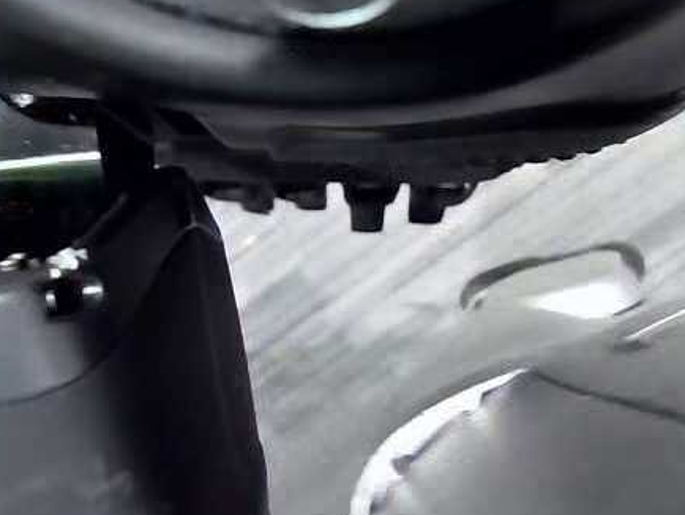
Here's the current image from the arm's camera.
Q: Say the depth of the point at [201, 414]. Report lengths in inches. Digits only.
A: 2.5
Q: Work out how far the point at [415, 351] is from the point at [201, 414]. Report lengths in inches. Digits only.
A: 21.9
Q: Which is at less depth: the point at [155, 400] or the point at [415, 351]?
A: point at [155, 400]
